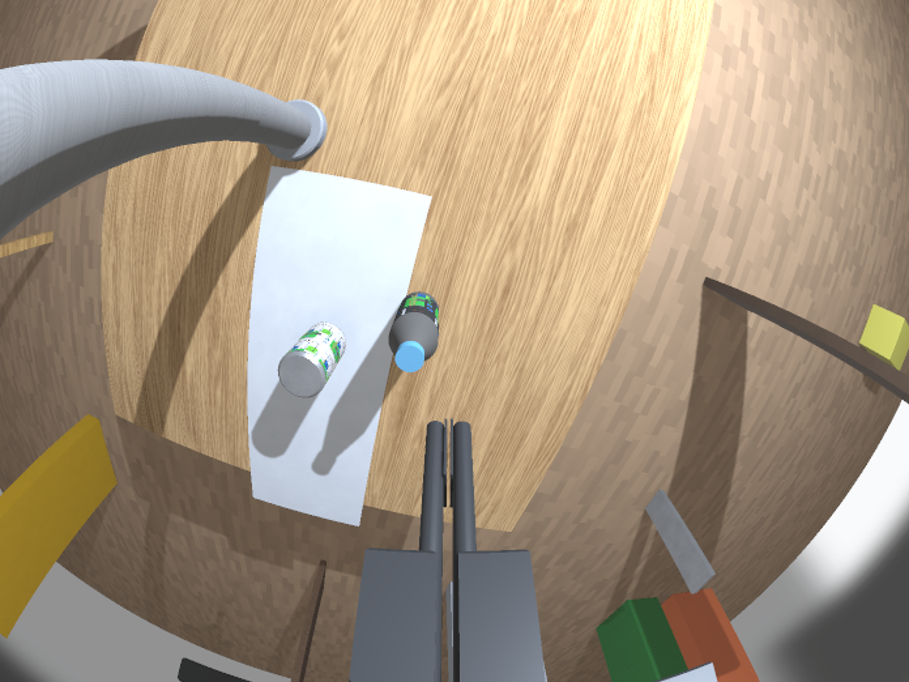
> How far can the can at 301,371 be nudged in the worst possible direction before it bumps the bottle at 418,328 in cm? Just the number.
9.1
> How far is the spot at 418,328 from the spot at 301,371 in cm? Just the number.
16.4
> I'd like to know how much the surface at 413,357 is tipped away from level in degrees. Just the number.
1
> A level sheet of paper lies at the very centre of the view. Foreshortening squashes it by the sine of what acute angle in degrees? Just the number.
69
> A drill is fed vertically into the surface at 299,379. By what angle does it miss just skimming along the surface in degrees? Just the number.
90
